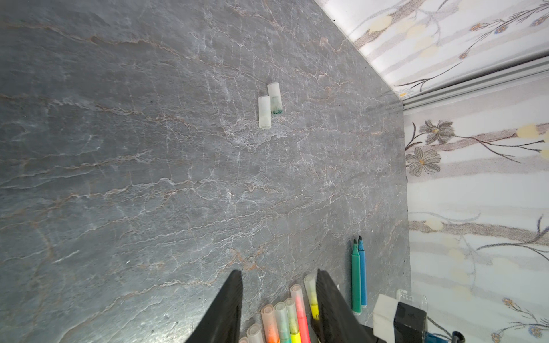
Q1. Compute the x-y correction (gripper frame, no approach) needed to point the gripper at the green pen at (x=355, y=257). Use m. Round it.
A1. Right: 0.14m, down: 0.21m

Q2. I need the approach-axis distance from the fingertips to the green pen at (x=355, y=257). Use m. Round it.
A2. Approx. 0.19m

